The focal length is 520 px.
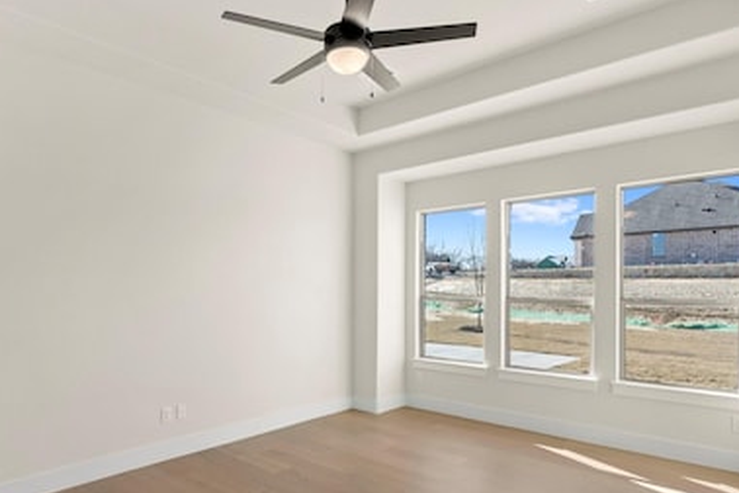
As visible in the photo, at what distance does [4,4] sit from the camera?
116 inches

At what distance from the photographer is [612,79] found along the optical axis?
434 cm

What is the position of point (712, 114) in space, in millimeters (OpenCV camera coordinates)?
(2460, -926, 4340)

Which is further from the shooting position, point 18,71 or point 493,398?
point 493,398

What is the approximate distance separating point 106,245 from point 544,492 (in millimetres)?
3590

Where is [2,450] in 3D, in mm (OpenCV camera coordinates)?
(-2383, 1322, 2915)

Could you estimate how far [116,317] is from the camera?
3659 millimetres

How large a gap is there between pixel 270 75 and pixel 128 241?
1795mm

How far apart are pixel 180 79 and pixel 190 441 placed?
9.69 ft

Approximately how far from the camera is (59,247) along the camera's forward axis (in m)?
3.35

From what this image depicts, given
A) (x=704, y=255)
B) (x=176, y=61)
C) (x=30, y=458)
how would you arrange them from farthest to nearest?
(x=704, y=255), (x=176, y=61), (x=30, y=458)

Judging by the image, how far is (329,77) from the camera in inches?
182

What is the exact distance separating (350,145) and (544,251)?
2316mm

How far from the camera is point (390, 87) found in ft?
10.4

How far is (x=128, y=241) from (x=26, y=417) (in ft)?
4.75

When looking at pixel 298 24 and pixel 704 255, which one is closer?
pixel 298 24

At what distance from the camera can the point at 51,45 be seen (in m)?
3.36

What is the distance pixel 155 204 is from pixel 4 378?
5.57 feet

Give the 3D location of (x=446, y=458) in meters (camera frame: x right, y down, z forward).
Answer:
(0.62, 1.77, 4.22)

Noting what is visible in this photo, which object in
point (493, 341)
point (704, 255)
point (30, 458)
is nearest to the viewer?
point (30, 458)

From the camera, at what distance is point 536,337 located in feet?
18.0

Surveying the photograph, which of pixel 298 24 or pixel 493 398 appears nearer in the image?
pixel 298 24

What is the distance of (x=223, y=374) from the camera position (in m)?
4.44
